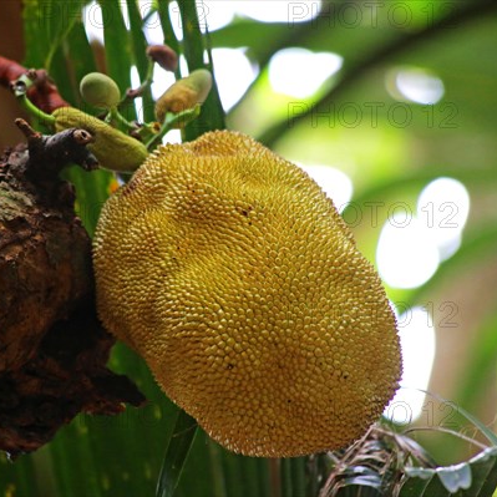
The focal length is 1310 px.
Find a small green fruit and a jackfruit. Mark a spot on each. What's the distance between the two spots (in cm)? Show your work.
Small green fruit: at (184, 94), depth ≈ 133.6 cm
Jackfruit: at (246, 298), depth ≈ 115.6 cm
Difference across the image ≈ 20.8 cm
Depth difference = 133.6 − 115.6 = 18.0 cm
Total distance = √(difference across the image² + depth difference²) = √(20.8² + 18.0²) = 27.5 cm
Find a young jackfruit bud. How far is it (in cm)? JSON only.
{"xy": [104, 140], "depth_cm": 129.4}
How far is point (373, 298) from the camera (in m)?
1.191
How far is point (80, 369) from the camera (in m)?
1.286
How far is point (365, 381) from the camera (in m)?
1.160
